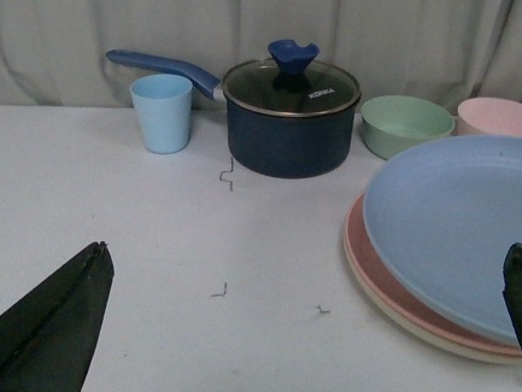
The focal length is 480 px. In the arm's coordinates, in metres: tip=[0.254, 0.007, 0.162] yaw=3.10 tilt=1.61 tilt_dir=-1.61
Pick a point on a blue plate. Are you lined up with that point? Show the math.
Blue plate: at (508, 211)
Spot straight below the gripper: below the picture
Error right in the picture ≈ 0.251 m
Error up in the picture ≈ 0.310 m
Picture right, in the arm's axes = (cos(yaw), sin(yaw)) = (cos(3.10), sin(3.10)) = (-0.999, 0.042)
Picture up, in the arm's axes = (-sin(yaw), cos(yaw)) = (-0.042, -0.999)
Move = error right · picture right + error up · picture up = 0.251 · (-0.999, 0.042) + 0.310 · (-0.042, -0.999) = (-0.264, -0.299) m
Goal = tip + move = (0.254, 0.007) + (-0.264, -0.299) = (-0.010, -0.292) m
Distance to move = √((-0.264)² + (-0.299)²) = 0.399 m
Lined up (within 0.02 m)? 0.399 ≥ 0.02, so no
